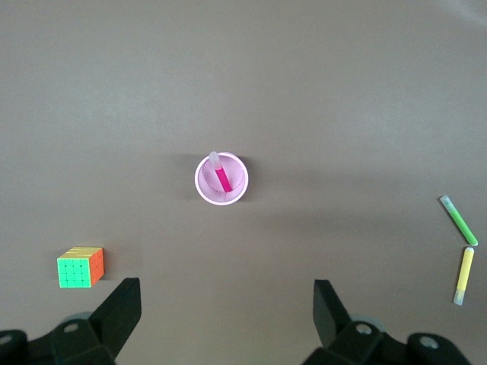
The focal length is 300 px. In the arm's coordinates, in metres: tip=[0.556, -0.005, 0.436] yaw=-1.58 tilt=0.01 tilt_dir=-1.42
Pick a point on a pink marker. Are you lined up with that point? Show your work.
Pink marker: pixel (215, 161)
Where the gripper would land: (238, 197)
Gap right in the image ≈ -0.035 m
Gap up in the image ≈ 0.075 m
Image right, in the arm's axes = (cos(yaw), sin(yaw)) = (cos(-1.58), sin(-1.58)) = (-0.009, -1.000)
Image up, in the arm's axes = (-sin(yaw), cos(yaw)) = (1.000, -0.009)
Move = gap right × image right + gap up × image up = -0.035 × (-0.009, -1.000) + 0.075 × (1.000, -0.009) = (0.075, 0.034) m
Goal = tip + move = (0.556, -0.005) + (0.075, 0.034) = (0.631, 0.029) m
Distance to move = √(0.075² + 0.034²) = 0.082 m
Lined up (within 0.02 m)? 0.082 ≥ 0.02, so no
